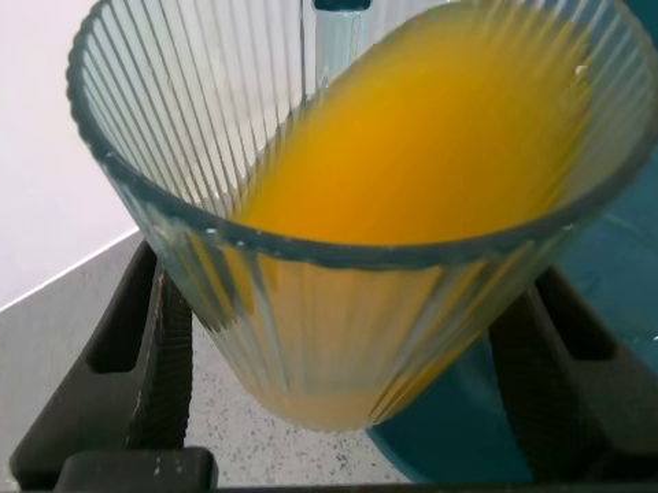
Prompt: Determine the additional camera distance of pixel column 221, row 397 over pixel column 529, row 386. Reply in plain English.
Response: Approximately 0.274 m.

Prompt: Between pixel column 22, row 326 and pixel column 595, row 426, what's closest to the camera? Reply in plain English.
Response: Pixel column 595, row 426 is closer to the camera.

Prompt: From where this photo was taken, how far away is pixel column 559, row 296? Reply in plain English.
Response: Looks like 0.092 m.

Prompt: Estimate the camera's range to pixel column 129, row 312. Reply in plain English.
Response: Around 0.086 m.

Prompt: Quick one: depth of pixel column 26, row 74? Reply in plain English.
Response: Depth: 0.333 m.

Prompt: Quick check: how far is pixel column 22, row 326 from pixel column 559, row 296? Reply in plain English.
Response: approx 0.763 m

